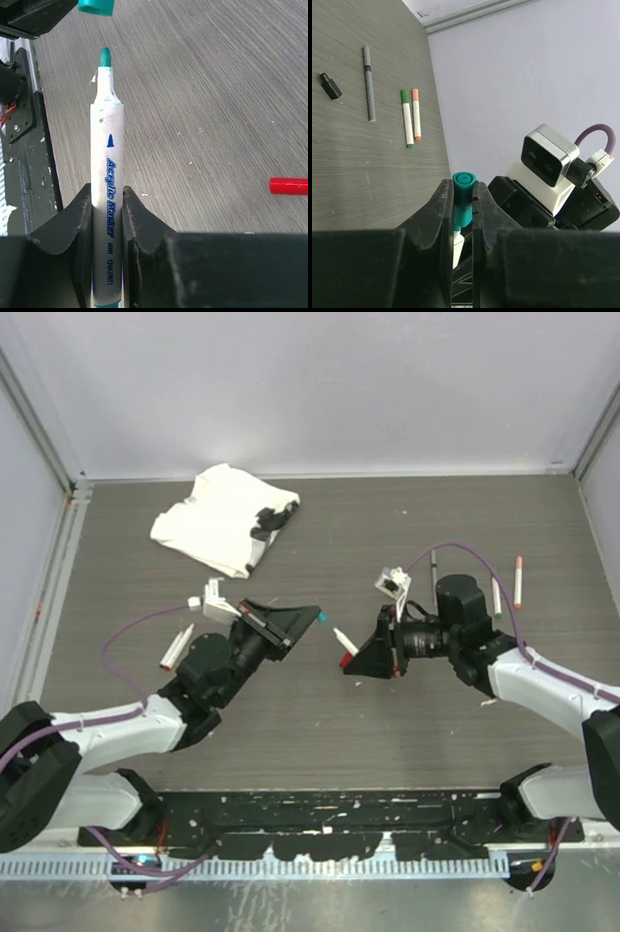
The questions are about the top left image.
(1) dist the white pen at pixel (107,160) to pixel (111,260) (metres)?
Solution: 0.039 metres.
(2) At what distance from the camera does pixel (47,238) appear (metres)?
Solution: 0.074 metres.
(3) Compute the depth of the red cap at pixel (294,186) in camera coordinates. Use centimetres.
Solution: 22.1 centimetres.
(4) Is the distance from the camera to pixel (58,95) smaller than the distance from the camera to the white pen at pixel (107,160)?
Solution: No.
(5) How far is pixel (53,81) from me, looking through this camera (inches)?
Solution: 17.1 inches.
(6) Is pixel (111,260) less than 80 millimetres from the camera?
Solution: No.
